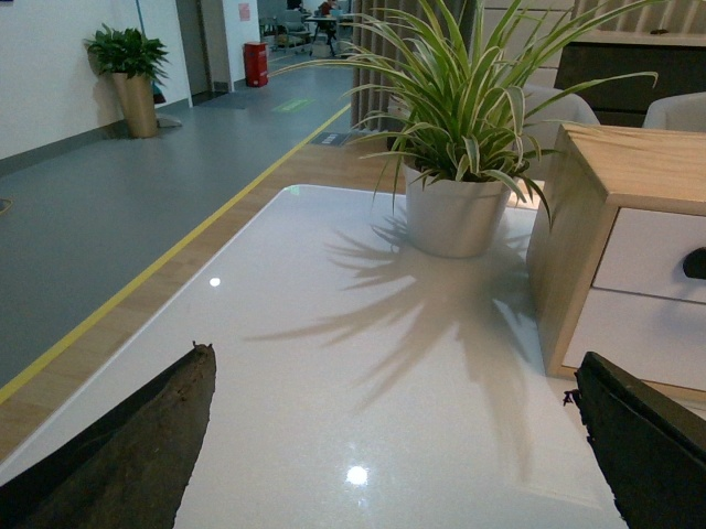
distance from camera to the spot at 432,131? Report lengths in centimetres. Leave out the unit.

60.6

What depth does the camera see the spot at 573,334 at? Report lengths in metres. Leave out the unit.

0.438

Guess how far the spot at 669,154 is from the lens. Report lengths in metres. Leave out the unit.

0.464

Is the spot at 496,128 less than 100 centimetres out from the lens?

Yes.

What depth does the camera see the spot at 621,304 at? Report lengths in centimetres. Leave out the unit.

40.7

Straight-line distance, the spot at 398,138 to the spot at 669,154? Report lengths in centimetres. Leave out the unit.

33.7

